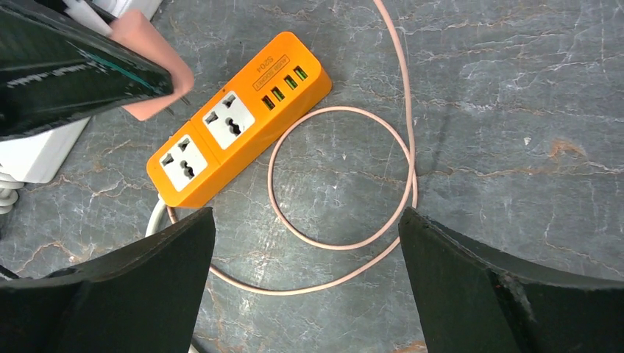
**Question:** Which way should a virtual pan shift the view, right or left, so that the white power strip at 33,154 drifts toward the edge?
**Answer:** Right

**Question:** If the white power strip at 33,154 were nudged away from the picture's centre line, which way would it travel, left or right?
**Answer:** Left

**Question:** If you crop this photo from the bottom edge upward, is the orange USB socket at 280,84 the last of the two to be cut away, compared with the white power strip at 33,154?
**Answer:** Yes

